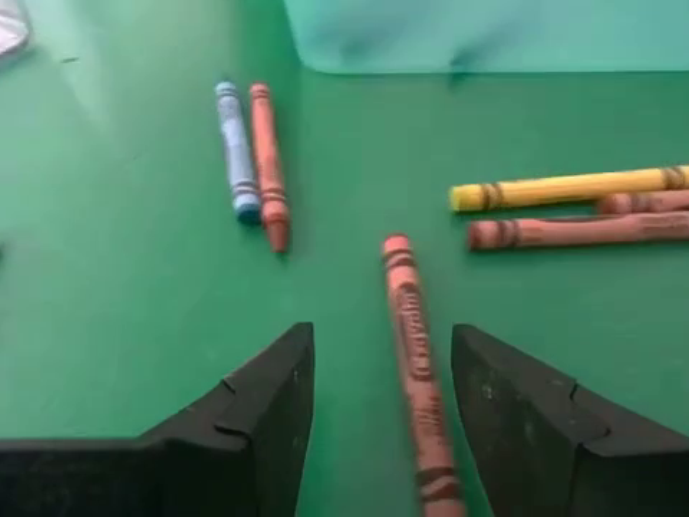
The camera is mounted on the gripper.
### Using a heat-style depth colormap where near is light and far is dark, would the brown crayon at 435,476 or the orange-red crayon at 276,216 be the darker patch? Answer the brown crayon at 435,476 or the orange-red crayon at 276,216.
the orange-red crayon

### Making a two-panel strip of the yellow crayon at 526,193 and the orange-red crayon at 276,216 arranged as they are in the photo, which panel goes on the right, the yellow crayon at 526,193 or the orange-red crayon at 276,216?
the yellow crayon

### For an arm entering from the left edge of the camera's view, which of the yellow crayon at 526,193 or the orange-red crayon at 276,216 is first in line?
the orange-red crayon

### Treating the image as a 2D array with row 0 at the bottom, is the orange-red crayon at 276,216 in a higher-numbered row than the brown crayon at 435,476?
yes

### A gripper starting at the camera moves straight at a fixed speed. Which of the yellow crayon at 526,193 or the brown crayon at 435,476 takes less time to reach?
the brown crayon

